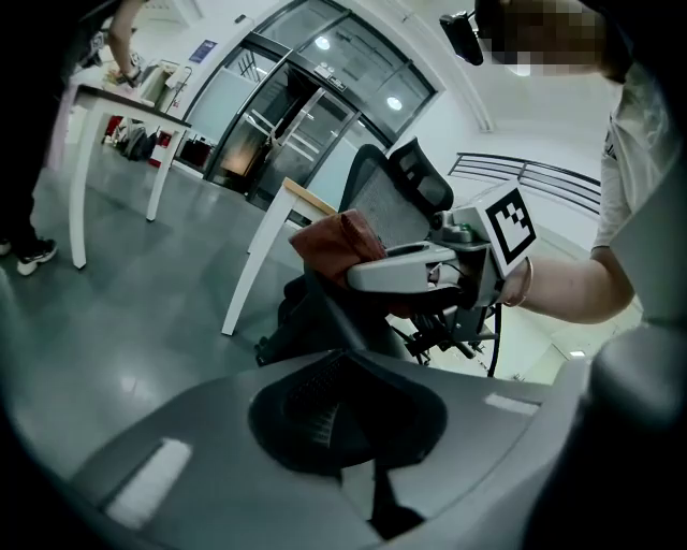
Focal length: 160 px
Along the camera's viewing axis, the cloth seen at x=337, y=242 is 0.161 metres out.
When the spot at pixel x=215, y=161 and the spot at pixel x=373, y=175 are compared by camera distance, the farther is the spot at pixel x=215, y=161.
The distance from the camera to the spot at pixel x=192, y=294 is 0.673 metres.
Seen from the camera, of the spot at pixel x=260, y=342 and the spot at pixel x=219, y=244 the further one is the spot at pixel x=219, y=244.
